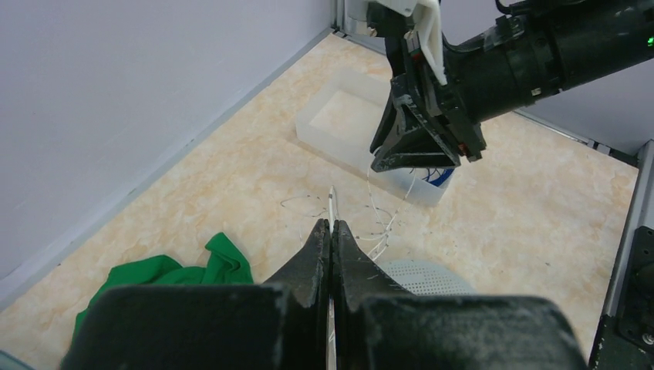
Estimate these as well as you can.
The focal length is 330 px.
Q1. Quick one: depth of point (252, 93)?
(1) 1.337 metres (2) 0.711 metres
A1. 2

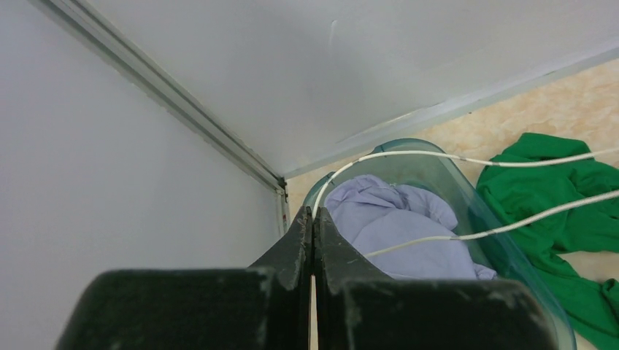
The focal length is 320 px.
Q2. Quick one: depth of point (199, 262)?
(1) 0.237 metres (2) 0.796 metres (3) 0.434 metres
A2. 3

